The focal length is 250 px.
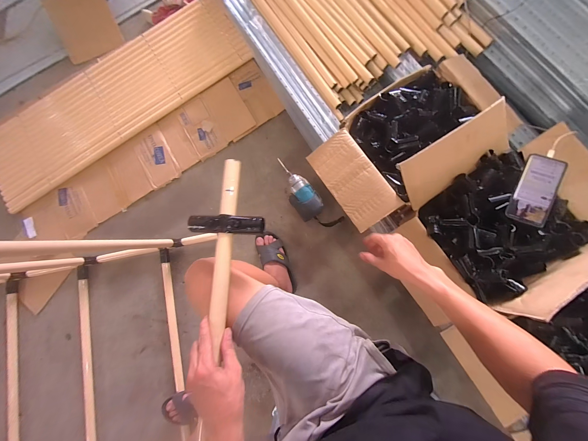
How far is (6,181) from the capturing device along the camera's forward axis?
1.001 meters

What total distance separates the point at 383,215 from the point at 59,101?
4.547 ft

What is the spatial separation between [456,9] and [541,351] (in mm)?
974

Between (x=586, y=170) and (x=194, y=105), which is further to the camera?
(x=194, y=105)

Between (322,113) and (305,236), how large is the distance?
1.405ft

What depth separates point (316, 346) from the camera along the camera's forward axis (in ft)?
1.352

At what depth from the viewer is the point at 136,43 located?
1.095 metres

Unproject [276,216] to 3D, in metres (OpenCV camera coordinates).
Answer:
(-0.067, -0.014, 0.955)

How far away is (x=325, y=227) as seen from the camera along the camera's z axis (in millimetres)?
921

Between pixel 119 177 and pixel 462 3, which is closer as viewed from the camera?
pixel 462 3

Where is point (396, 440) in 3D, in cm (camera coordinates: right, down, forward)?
(12.3, 26.1, 29.8)

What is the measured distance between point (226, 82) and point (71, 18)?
0.743m

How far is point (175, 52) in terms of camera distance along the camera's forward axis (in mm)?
1057

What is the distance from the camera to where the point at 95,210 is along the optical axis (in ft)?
3.345

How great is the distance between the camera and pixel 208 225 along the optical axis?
16.68 inches

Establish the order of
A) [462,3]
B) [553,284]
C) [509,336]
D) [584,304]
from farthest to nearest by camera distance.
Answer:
1. [462,3]
2. [584,304]
3. [553,284]
4. [509,336]

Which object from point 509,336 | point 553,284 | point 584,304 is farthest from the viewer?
point 584,304

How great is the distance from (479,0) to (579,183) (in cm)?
59.8

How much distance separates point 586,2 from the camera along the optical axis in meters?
0.670

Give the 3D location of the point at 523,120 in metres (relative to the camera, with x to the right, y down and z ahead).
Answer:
(0.781, -0.339, 0.850)

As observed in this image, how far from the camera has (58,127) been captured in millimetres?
1055

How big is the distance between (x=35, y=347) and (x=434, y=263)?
56.40 inches

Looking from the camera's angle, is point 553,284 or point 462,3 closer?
point 553,284
